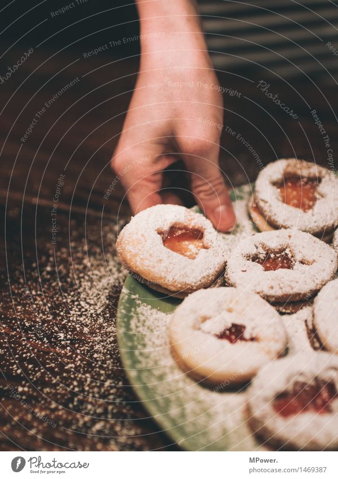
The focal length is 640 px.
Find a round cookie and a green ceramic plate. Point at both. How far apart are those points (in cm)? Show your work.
Round cookie: pixel (225, 335), depth ≈ 30.8 cm
Green ceramic plate: pixel (164, 374), depth ≈ 31.0 cm
Difference in the image plane ≈ 3.5 cm
Depth difference = 31.0 − 30.8 = 0.2 cm
Total distance = √(difference in the image plane² + depth difference²) = √(3.5² + 0.2²) = 3.5 cm
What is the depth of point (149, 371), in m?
0.31
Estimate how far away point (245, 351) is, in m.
0.30
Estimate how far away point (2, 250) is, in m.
0.39
